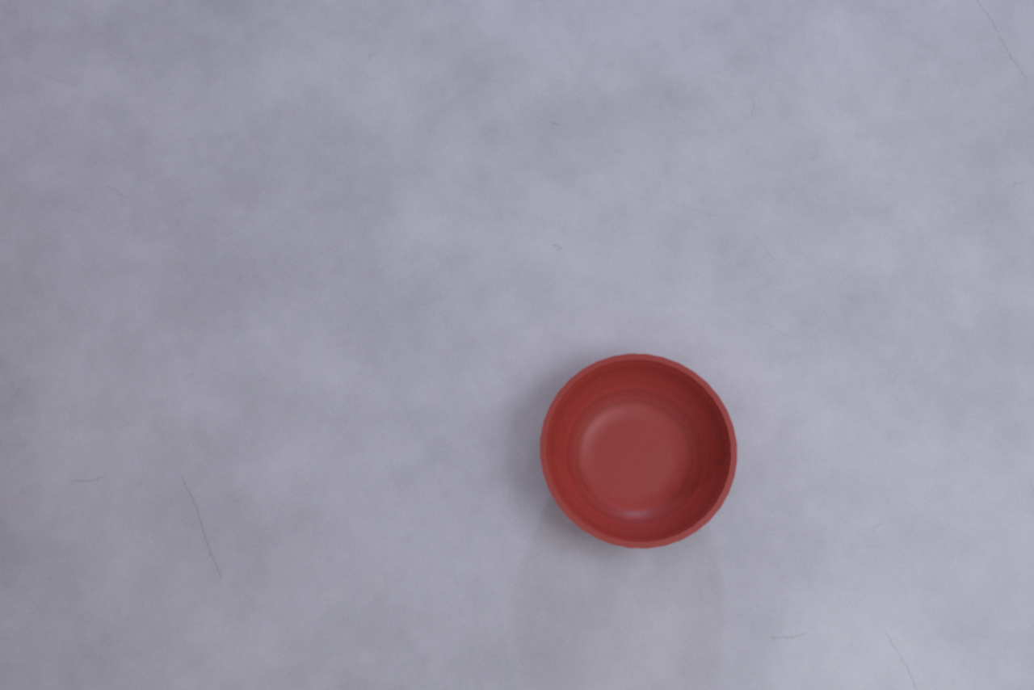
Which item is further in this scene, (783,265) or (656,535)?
(783,265)

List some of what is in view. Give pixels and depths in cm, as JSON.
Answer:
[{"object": "bowl", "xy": [638, 451], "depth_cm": 60.4}]

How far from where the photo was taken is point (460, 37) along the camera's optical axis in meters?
0.668

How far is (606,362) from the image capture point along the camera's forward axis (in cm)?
59.1

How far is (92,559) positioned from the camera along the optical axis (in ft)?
1.950

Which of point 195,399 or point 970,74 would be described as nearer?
point 195,399

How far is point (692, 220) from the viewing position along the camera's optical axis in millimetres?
640

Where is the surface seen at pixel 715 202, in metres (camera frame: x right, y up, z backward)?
(0.105, 0.075, -0.643)

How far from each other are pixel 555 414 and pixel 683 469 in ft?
0.235

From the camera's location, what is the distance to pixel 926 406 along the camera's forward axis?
614mm

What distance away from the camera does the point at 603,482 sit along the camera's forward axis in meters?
0.600

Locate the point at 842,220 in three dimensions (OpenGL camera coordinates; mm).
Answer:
(172, 66, -640)

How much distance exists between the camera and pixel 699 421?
0.598 metres

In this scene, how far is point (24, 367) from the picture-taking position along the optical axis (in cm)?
62.0

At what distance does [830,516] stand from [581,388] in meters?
0.139

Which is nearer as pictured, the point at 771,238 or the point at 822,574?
the point at 822,574

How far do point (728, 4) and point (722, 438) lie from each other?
25.0 cm

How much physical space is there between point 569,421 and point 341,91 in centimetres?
22.2
